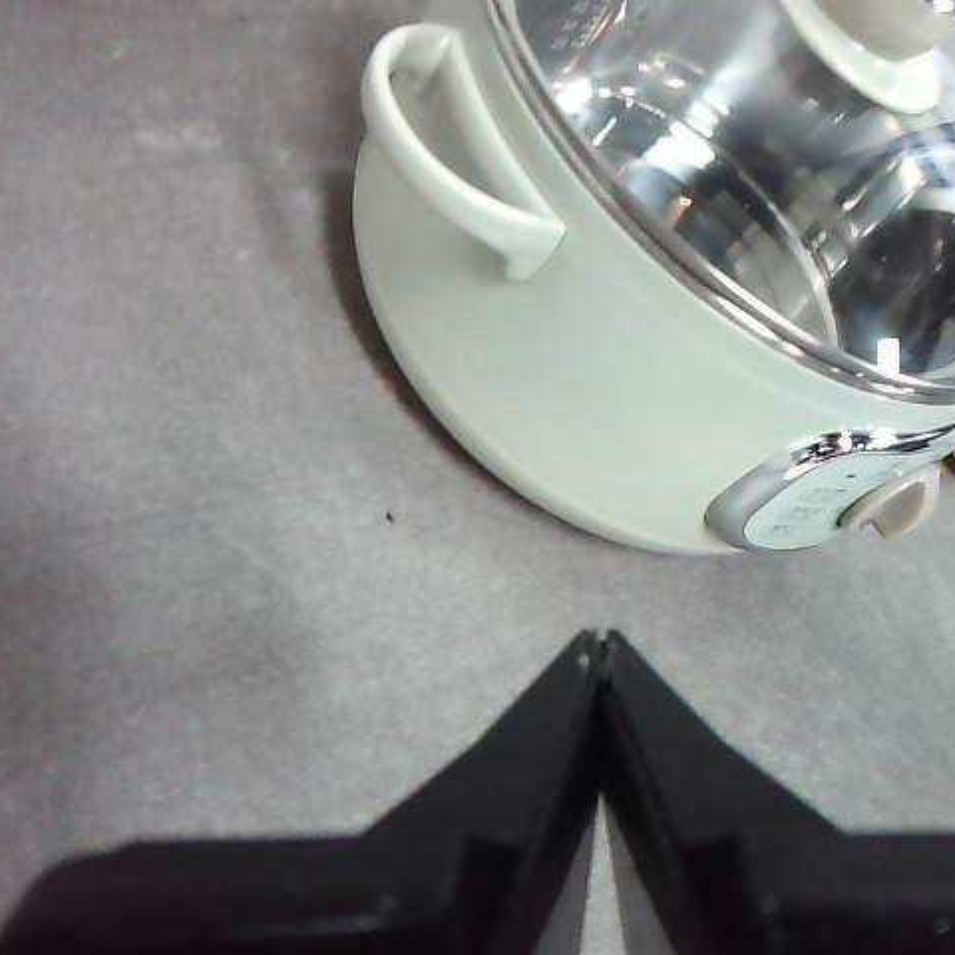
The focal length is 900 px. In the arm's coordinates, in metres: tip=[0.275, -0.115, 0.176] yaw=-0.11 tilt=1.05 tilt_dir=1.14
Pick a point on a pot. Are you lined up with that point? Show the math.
Pot: at (583, 381)
Spot straight below the gripper: (319, 880)
Offset right in the picture ≈ 0.035 m
Offset up in the picture ≈ 0.127 m
Picture right, in the arm's axes = (cos(yaw), sin(yaw)) = (cos(-0.11), sin(-0.11)) = (0.994, -0.110)
Picture up, in the arm's axes = (-sin(yaw), cos(yaw)) = (0.110, 0.994)
Move = offset right · picture right + offset up · picture up = 0.035 · (0.994, -0.110) + 0.127 · (0.110, 0.994) = (0.049, 0.122) m
New position = tip + move = (0.275, -0.115) + (0.049, 0.122) = (0.324, 0.007) m
Distance to move = √(0.049² + 0.122²) = 0.131 m
Lined up (within 0.02 m)? 0.131 ≥ 0.02, so no
